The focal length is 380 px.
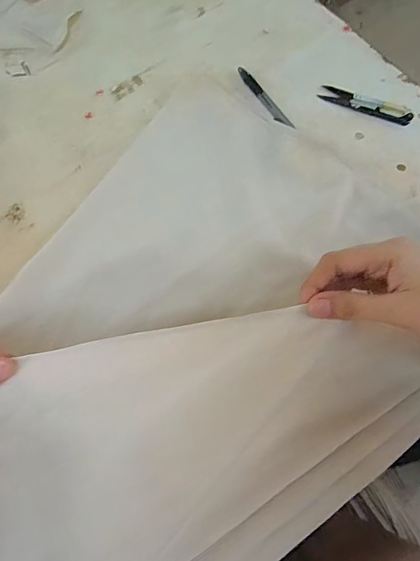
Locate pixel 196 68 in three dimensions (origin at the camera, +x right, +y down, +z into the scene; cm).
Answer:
(-1.6, -25.1, 45.3)

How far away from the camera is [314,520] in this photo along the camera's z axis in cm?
29.2

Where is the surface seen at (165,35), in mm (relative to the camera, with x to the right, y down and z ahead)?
(-55, -303, 471)

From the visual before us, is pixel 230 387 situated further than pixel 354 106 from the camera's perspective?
No

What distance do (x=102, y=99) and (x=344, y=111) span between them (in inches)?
10.73

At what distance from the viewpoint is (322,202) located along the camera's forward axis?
0.377m

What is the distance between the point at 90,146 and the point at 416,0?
1.887 meters

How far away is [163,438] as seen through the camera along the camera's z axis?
11.15 inches

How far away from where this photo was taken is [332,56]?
45.0 cm

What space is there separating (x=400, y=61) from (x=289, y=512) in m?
2.299

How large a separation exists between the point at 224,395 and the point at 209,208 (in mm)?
175

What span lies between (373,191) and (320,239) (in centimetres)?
8.4

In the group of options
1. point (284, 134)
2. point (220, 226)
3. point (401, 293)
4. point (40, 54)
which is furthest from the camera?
point (40, 54)

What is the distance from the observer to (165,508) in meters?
0.281

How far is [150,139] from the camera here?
0.382 meters

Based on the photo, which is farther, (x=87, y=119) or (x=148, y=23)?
(x=148, y=23)

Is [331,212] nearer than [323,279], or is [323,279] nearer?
[323,279]

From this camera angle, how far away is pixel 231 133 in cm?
39.3

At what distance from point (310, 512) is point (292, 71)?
17.53 inches

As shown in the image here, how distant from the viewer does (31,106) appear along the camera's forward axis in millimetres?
431

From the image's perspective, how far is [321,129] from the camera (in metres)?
0.414

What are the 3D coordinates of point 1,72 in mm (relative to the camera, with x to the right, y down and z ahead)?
(-244, -243, 446)

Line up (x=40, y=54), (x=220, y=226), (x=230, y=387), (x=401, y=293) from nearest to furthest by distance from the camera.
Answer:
(x=401, y=293)
(x=230, y=387)
(x=220, y=226)
(x=40, y=54)
